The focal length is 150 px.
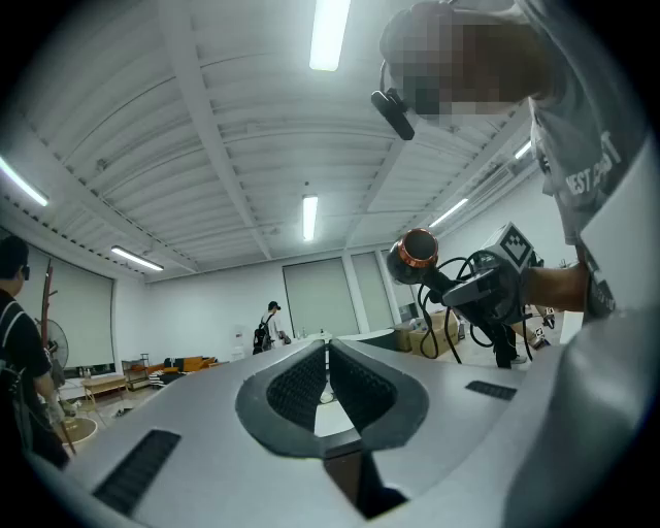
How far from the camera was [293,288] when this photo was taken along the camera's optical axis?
11.977 feet

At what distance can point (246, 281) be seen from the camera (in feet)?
11.208

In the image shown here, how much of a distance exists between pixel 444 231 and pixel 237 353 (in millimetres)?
6189

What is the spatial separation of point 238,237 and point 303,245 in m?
1.514

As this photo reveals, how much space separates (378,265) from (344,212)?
2.038m

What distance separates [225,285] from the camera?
128.91 inches

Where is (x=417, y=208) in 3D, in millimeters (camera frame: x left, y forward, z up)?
(-1981, 3107, 1230)

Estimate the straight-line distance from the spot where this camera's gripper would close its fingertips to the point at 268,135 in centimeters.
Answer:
174.5

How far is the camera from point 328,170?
5.834ft

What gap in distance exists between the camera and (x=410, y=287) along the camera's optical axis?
419.4 centimetres

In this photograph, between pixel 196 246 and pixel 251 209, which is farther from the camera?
pixel 196 246

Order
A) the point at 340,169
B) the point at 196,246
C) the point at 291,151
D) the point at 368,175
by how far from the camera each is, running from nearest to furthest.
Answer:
the point at 291,151
the point at 340,169
the point at 368,175
the point at 196,246

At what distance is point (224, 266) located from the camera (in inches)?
128.96

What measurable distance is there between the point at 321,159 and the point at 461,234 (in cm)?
428.7

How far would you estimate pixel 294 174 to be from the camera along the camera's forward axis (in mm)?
1719

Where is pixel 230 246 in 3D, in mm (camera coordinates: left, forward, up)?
(2043, 2911, 345)

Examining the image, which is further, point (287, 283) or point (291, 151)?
point (287, 283)

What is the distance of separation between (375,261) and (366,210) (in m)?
1.980

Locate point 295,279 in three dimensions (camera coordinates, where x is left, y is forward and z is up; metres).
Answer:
(0.812, 3.719, -0.402)

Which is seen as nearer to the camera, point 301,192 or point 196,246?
point 301,192

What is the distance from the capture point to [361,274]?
4037 millimetres

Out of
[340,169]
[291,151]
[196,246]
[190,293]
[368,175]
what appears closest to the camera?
[291,151]

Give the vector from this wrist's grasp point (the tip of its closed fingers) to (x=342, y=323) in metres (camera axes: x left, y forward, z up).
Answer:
(-0.333, 3.501, -1.397)

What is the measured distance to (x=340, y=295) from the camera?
380.9cm

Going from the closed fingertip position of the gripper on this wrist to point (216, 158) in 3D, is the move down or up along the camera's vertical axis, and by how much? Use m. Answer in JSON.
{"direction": "up", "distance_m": 0.995}

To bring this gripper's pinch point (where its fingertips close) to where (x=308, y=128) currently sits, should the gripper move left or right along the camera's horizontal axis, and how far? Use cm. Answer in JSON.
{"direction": "left", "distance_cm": 19.8}

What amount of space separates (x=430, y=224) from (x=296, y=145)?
367.2 centimetres
